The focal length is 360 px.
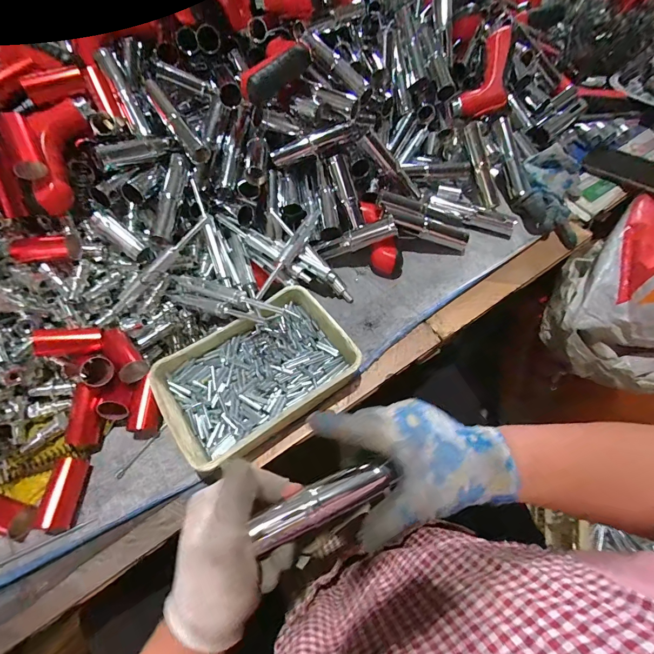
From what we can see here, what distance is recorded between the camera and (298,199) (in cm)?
53.0

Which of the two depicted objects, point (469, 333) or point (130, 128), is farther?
point (469, 333)

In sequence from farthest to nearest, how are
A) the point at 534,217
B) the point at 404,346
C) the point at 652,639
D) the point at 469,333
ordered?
the point at 469,333, the point at 534,217, the point at 404,346, the point at 652,639

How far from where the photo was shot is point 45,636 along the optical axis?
2.082ft

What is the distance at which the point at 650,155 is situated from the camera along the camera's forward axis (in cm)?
63.5

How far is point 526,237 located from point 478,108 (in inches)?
8.42

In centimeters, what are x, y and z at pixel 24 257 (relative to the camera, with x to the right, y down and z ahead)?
(-34.2, -7.9, 41.2)

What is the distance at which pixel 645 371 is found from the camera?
21.54 inches

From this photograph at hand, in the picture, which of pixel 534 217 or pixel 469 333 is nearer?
pixel 534 217

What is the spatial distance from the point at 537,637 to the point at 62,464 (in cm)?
41.2

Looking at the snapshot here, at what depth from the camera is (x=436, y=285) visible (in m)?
0.494

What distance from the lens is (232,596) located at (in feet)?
0.746

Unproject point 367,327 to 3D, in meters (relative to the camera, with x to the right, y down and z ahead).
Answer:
(0.051, 0.000, 0.459)

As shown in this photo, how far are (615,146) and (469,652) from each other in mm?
756

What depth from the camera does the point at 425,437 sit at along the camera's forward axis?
0.271 m

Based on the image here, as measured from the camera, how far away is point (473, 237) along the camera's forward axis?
1.759ft

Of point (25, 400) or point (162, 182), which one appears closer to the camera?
point (25, 400)

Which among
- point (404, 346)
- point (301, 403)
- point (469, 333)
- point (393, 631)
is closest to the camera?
point (393, 631)

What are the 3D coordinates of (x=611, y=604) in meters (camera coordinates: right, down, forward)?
(0.163, 0.159, 0.209)

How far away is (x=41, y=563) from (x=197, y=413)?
186 millimetres

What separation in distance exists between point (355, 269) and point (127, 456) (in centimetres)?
35.4

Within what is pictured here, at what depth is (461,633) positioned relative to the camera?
235 mm

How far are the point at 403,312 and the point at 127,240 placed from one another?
353mm
